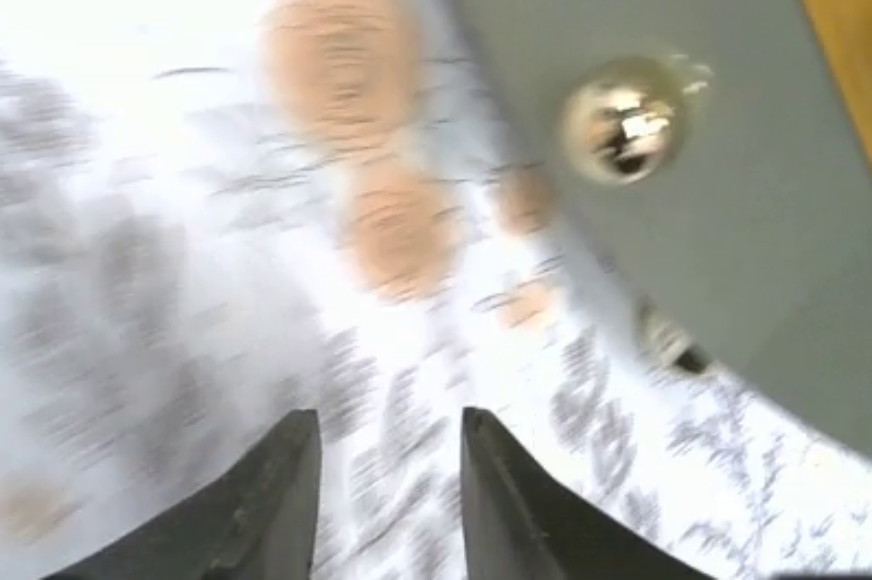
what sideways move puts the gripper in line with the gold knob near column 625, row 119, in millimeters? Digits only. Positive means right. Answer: +43
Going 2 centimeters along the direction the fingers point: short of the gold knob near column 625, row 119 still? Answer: Yes
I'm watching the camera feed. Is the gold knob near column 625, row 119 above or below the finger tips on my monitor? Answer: Above
